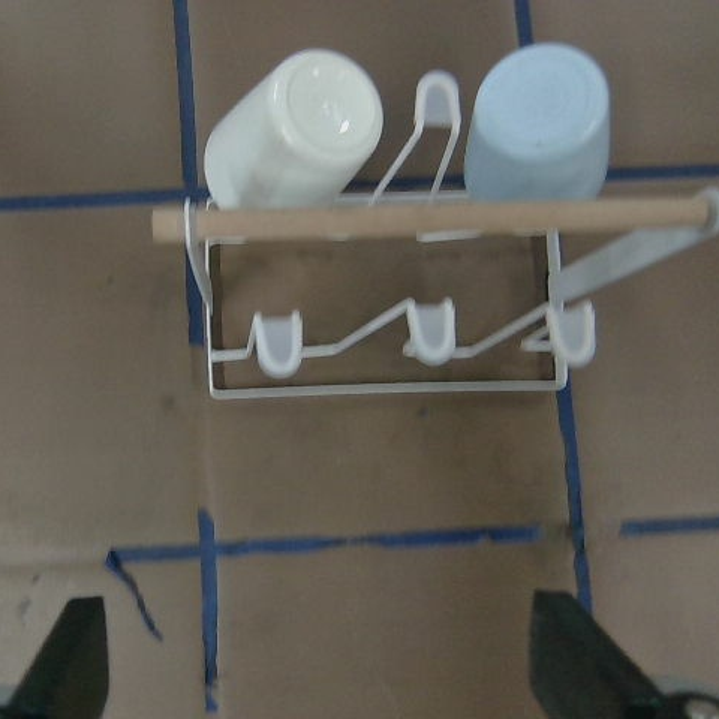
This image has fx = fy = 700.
Looking at this frame, how far are the fingertips from the cup at (298,135)? Report lengths in cm. A rough figure will do. Tell me briefly.
Answer:
Around 21 centimetres to the cup at (298,135).
